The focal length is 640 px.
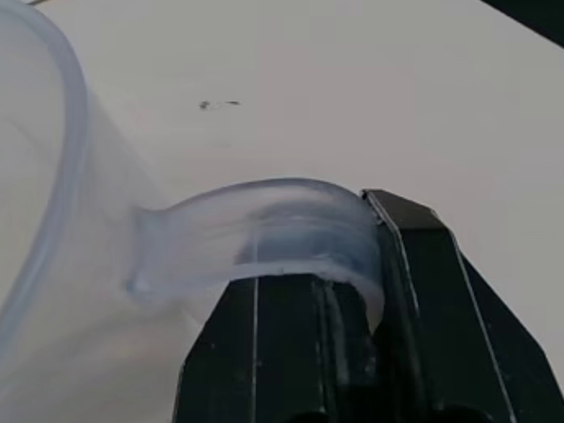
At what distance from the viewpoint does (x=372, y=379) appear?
63mm

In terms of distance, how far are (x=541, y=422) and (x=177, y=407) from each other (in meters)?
0.03

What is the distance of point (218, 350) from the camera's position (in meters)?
0.06

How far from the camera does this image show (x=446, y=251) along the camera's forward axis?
7.2 centimetres

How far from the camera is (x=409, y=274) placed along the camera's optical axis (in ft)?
0.23

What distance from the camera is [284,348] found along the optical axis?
64 millimetres

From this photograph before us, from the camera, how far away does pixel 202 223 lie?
0.284 ft

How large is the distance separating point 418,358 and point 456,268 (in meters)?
0.01

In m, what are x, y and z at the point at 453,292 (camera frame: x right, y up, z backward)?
(0.018, -0.009, -0.068)

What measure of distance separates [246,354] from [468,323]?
0.89 inches

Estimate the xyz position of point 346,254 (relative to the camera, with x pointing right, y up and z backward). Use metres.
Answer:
(0.008, -0.005, -0.076)

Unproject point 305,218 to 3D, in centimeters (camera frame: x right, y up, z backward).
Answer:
(0.3, -0.1, -8.1)

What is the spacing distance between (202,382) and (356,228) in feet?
0.09

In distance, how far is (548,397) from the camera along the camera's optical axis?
0.06 metres

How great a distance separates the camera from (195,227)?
0.09m

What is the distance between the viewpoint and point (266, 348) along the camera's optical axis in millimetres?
64
